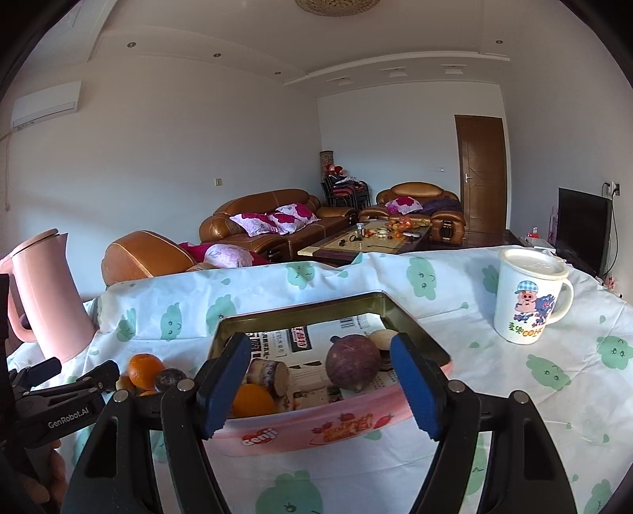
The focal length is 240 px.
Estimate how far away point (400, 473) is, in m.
0.119
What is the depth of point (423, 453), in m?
0.131
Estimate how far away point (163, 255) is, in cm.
107.5
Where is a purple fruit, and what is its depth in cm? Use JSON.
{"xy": [352, 361], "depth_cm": 18.2}
